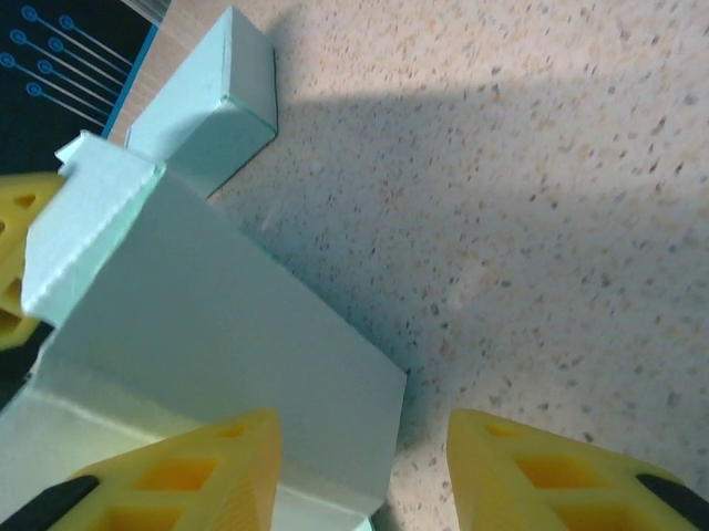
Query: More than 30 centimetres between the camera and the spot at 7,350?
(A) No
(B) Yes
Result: (A)
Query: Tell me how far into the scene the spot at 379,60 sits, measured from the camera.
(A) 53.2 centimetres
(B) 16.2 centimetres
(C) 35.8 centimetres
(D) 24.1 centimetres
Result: (D)
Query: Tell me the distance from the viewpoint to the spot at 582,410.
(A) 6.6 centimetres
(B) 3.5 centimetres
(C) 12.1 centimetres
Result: (C)
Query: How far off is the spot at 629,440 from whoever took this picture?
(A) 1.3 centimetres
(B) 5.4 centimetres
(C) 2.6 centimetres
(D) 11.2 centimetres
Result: (D)
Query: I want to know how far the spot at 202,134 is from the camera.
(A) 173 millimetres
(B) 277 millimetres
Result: (B)
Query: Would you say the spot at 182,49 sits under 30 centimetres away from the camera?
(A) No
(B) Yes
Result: (A)
